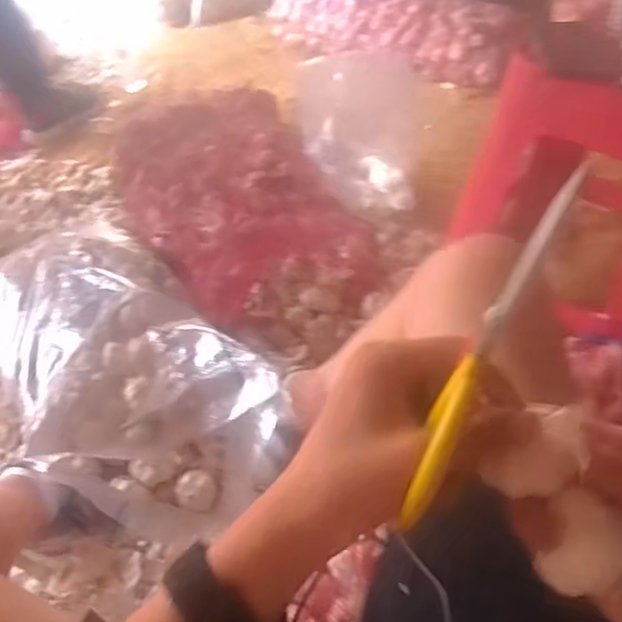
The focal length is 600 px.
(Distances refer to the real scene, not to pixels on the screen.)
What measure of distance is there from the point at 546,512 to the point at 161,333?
25.03 inches

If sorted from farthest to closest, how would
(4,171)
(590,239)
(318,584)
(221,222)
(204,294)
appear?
(4,171)
(590,239)
(221,222)
(204,294)
(318,584)

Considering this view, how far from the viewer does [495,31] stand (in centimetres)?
172.8

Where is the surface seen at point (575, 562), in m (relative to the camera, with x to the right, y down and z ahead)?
(0.124, 0.118, 0.283)

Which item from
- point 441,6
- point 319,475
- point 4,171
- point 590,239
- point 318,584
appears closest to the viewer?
point 319,475

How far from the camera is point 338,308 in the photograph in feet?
3.486

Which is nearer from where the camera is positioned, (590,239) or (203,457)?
(203,457)

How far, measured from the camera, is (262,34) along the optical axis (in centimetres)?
204.1

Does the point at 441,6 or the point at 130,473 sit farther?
the point at 441,6

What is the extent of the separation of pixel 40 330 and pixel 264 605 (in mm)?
715

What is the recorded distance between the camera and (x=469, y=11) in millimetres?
1735

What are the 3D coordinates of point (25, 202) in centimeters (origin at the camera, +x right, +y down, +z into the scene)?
(-67.2, -25.6, 141.4)

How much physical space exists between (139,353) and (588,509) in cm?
69.5

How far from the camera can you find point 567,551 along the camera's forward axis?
28.4 centimetres

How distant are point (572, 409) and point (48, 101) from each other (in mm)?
1693

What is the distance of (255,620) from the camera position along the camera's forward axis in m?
0.294

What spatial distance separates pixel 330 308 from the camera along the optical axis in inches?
41.58

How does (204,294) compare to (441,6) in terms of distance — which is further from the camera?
(441,6)

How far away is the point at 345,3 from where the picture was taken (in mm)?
1856

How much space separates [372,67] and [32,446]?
2.906 feet

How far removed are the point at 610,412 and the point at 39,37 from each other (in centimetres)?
185.1

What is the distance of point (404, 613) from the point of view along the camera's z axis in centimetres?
47.1

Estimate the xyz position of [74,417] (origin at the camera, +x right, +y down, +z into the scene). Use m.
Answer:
(-0.334, 0.150, 0.855)
